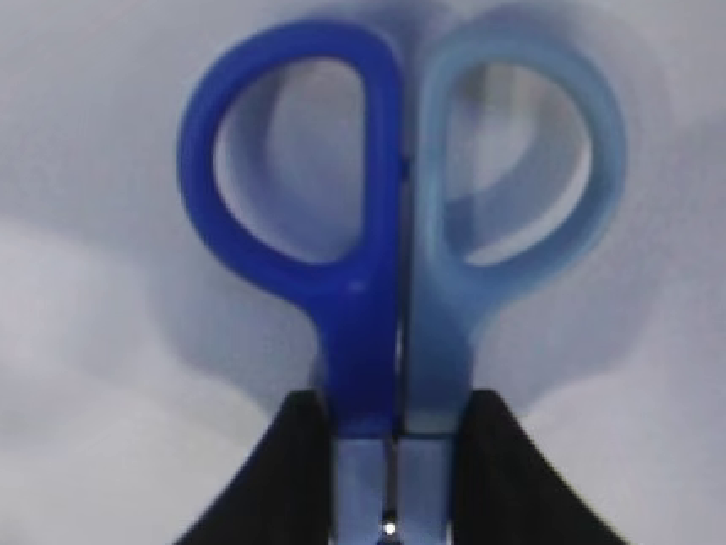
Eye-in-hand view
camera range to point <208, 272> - 11.5 cm
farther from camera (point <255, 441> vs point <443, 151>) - Point <255, 441>
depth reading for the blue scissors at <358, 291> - 10.3 cm
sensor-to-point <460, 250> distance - 11.1 cm
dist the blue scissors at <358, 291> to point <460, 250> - 1.6 cm
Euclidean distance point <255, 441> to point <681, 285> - 6.7 cm
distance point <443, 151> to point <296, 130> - 1.9 cm
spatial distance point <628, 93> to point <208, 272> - 6.0 cm
